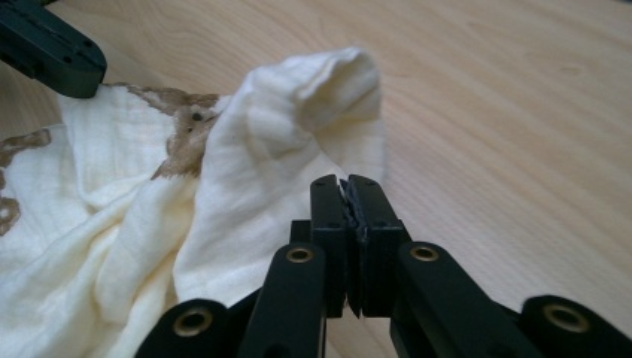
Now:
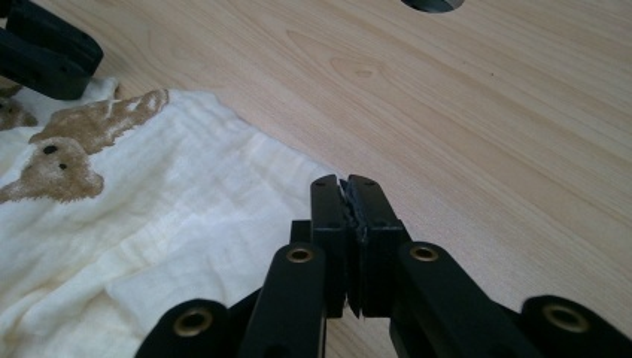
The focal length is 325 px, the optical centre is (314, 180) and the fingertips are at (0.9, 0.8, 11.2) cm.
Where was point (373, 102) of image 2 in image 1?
[588, 103]
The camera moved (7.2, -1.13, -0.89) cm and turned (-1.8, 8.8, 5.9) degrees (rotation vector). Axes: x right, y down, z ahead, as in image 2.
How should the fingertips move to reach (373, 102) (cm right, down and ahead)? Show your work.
Same point in image 1: (588, 103)
Lens distortion: small
With the camera's turn undone = (588, 103) rotated by (1.8, -8.8, -5.9) degrees = (505, 78)
Disparity in x = 505 − 373 = 132 px
Pixels from centre = 505 − 314 = 191 px
Depth = (focal length × move right − pixels from centre × move ahead) / disparity = (325 × 7.2 − 191 × (-0.89)) / 132 = (2340 − (-169.99)) / 132 = 2509.99 / 132 = 19.0 cm
Right of the camera = (x − centre x) × depth / focal length = (373 − 314) × 19.0 / 325 = 3.4 cm
Down from the camera = (y − centre y) × depth / focal length = (102 − 180) × 19.0 / 325 = -4.6 cm
From the fingertips = (right, down, depth) − fingertips = (3.4, -4.6, 19.0) − (0.9, 0.8, 11.2) = (2.5, -5.4, 7.8) cm
If I closed now, would that point be between the fingertips? no
